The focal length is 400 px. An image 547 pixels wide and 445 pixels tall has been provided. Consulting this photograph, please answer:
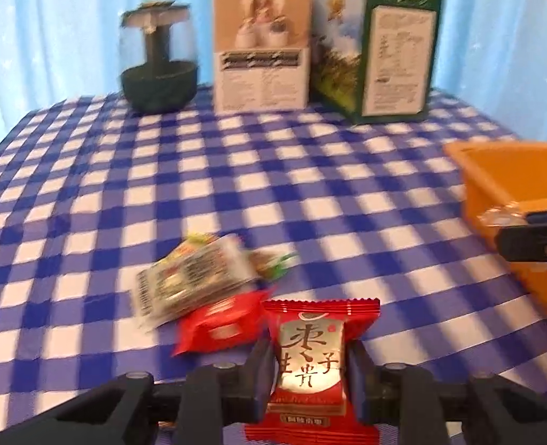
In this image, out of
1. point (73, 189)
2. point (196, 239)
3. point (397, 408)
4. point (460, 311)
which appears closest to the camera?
point (397, 408)

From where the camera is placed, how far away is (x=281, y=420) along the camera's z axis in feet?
0.432

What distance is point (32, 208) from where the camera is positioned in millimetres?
373

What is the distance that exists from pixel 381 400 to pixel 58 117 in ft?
2.248

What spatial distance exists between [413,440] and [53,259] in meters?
0.336

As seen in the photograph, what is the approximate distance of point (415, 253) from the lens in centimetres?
32.5

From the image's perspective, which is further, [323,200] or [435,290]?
[323,200]

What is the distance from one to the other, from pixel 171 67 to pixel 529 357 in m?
0.593

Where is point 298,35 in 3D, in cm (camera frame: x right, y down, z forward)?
(3.0, -26.5, 52.3)

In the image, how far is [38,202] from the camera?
1.253 feet

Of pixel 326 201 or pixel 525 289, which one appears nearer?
pixel 525 289

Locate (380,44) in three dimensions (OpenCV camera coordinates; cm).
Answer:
(13.3, -23.4, 47.2)

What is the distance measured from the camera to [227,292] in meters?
0.266

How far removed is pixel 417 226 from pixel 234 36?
35.9cm

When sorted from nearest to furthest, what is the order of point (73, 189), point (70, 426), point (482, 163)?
point (70, 426), point (482, 163), point (73, 189)

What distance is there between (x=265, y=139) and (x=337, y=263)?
231 millimetres

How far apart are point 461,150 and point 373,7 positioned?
0.228 metres

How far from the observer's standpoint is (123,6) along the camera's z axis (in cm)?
73.6

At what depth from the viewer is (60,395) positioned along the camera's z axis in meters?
0.213

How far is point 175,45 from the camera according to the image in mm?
571

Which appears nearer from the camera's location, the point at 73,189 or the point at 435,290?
the point at 435,290

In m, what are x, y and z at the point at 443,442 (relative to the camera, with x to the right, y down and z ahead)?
(0.030, 0.040, 0.060)

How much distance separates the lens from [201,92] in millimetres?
651
